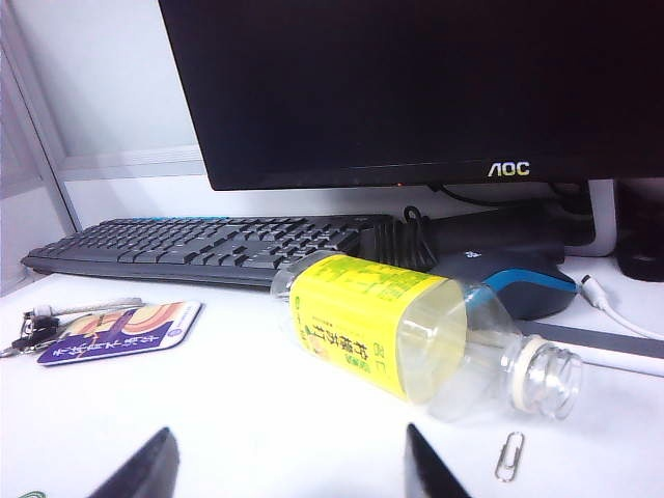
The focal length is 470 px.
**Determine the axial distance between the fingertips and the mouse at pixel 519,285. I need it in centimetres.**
about 16.1 centimetres

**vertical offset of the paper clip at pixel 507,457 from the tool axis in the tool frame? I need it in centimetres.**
down 10.2 centimetres

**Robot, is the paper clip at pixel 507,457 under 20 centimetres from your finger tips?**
yes

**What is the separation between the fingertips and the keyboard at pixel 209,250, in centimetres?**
about 38.4 centimetres

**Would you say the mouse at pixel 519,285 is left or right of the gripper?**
right

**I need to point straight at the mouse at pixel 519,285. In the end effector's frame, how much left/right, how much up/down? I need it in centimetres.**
right 11.0 centimetres and down 8.0 centimetres

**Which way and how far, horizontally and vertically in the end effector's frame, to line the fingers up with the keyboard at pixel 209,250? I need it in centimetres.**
left 12.4 centimetres and down 16.1 centimetres

